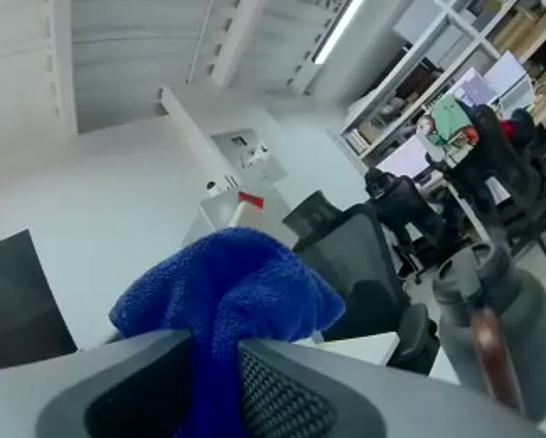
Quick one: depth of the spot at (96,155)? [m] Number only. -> 1.641
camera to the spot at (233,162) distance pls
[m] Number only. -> 1.943
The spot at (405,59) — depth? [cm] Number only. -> 236.6
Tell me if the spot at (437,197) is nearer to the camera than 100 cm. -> no
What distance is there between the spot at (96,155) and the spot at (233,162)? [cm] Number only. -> 109.5
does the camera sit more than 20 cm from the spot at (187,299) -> no
